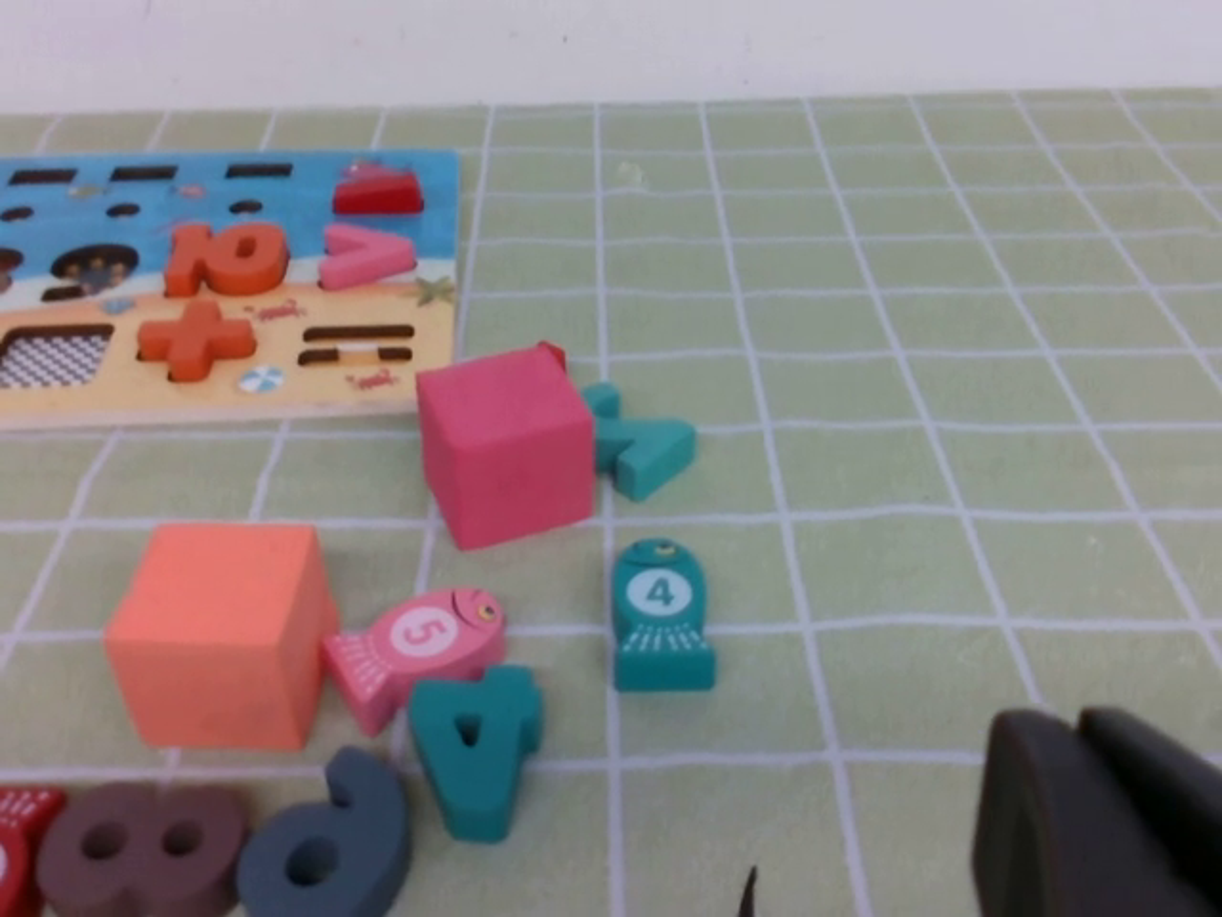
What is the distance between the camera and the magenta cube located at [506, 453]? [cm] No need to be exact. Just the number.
29
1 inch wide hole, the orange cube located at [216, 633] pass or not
No.
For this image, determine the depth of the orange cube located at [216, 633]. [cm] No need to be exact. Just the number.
23
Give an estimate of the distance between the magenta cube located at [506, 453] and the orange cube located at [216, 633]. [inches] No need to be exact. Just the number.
3
